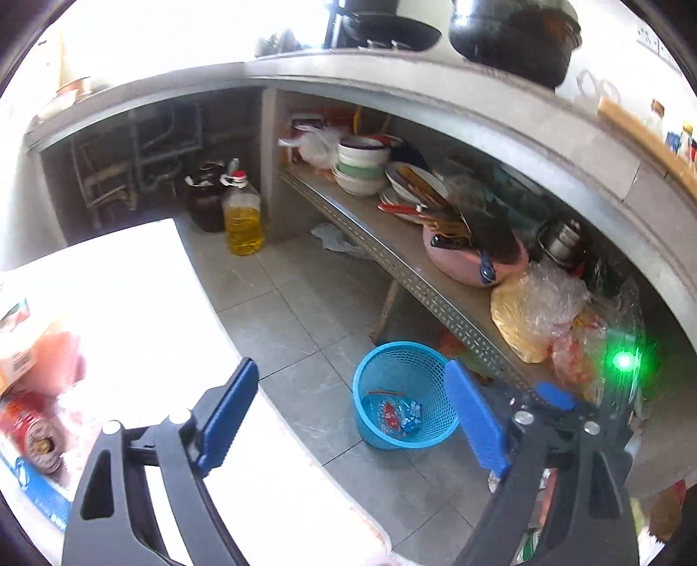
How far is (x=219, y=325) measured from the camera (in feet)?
0.89

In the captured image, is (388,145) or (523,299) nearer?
(523,299)

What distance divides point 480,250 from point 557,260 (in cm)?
32.5

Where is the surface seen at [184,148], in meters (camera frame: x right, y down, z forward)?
(-0.797, -0.706, 0.990)

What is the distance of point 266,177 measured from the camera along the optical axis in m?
0.93

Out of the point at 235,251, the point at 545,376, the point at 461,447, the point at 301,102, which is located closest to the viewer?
the point at 545,376

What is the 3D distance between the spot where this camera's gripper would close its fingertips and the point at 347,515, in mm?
149

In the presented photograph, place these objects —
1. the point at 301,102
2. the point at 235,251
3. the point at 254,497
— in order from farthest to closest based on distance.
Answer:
the point at 235,251, the point at 301,102, the point at 254,497

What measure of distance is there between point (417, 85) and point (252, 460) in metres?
0.48

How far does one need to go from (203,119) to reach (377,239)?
1077 millimetres

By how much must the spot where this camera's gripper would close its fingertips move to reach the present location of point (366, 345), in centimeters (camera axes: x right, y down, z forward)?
(5.7, 13.1, 70.8)

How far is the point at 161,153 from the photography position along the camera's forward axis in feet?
3.06

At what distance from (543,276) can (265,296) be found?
0.83 metres

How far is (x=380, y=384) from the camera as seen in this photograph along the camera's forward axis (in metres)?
0.67

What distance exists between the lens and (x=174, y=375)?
219 millimetres

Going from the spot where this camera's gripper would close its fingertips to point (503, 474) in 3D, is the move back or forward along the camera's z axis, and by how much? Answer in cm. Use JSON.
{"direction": "back", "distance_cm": 7.3}

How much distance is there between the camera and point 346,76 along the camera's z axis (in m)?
0.37

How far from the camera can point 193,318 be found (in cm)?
27.0

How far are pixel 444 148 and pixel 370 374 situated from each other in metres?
0.79

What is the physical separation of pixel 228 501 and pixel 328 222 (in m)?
1.16

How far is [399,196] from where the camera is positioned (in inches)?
26.53

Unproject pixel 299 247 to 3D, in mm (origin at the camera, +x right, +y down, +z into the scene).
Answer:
(-210, -200, 1136)

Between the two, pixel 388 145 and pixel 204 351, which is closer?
pixel 204 351

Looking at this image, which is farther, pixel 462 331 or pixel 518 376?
pixel 462 331

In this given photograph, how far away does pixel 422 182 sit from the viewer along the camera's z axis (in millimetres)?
544

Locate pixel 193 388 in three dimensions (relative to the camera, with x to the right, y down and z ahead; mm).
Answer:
(-149, 91, 215)

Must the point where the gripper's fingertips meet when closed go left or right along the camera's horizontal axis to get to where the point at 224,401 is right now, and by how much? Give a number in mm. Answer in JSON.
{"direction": "left", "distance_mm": 43}
